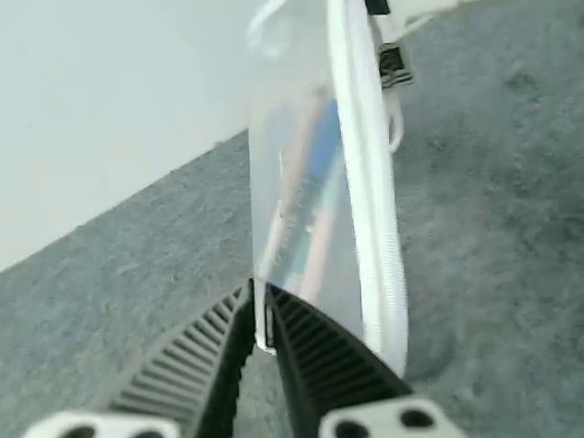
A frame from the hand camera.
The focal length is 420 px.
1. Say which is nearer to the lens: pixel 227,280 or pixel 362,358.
pixel 362,358
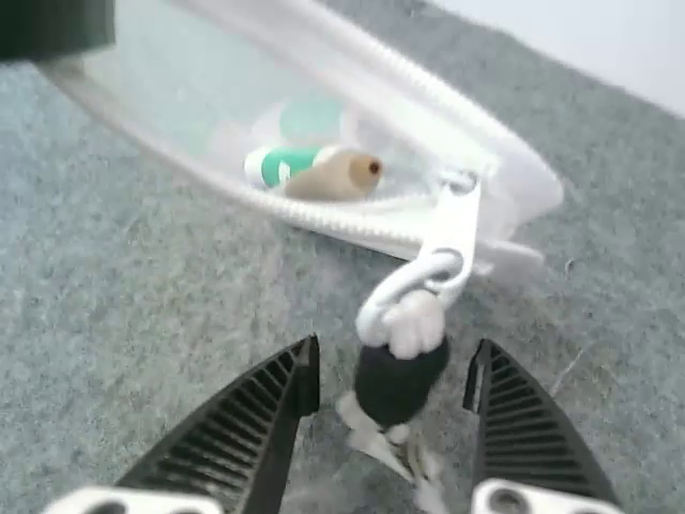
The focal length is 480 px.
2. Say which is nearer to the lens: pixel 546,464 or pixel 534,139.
pixel 546,464
